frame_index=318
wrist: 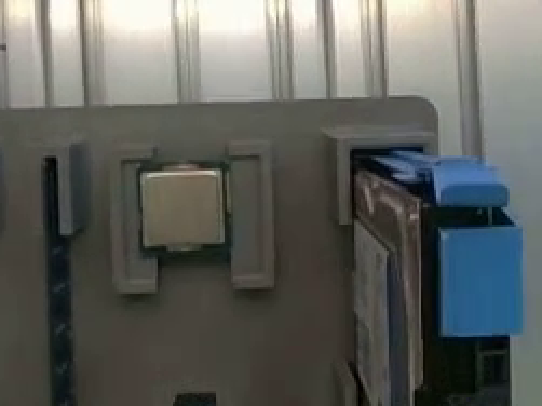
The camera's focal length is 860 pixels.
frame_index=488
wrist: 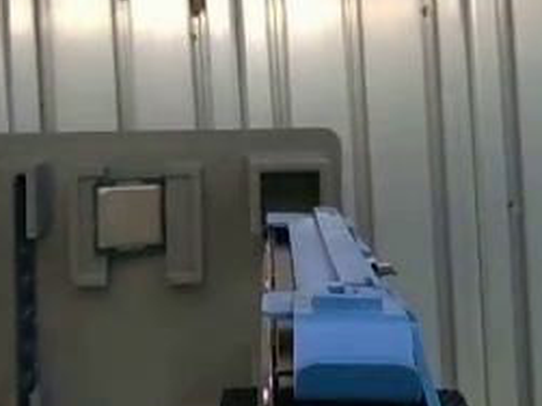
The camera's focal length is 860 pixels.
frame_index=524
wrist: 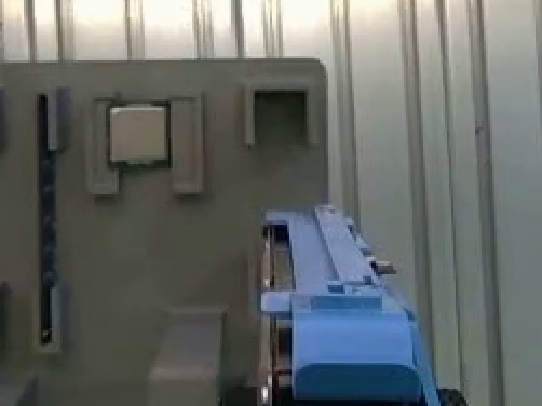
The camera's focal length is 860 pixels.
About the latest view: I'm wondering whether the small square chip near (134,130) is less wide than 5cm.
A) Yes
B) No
A
